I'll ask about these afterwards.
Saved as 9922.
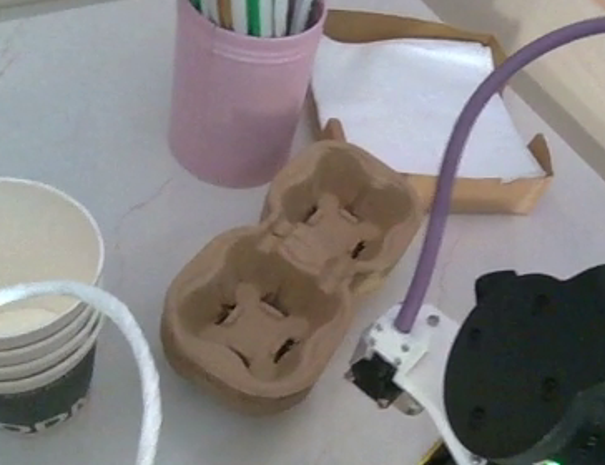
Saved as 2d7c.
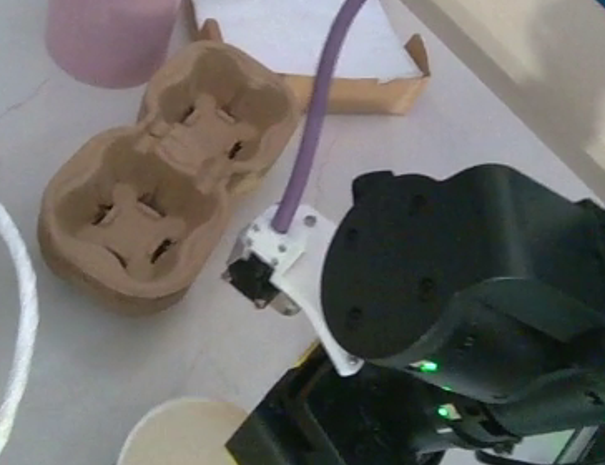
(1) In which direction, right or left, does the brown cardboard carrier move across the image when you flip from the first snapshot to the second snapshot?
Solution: Left
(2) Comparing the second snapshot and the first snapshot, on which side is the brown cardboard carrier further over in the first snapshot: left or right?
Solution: Right
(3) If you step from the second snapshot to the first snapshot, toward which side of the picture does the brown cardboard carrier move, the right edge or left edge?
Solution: Right edge
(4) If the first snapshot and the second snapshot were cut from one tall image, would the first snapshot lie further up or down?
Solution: Up
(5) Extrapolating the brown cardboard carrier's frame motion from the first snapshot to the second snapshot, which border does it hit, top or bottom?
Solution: Top
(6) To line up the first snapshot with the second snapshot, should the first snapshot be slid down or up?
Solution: Up
